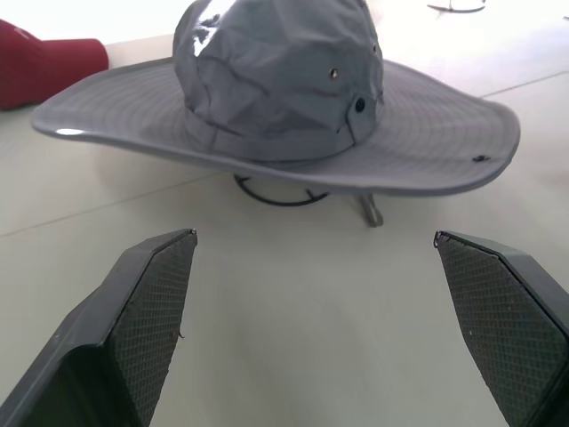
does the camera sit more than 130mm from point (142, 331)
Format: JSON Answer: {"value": false}
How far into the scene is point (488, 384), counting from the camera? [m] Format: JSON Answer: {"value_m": 0.077}
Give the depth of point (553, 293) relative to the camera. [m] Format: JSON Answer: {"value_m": 0.065}
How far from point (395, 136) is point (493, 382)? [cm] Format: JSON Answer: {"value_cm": 17.7}
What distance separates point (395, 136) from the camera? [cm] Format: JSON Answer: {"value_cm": 22.6}
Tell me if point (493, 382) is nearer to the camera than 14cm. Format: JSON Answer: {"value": true}
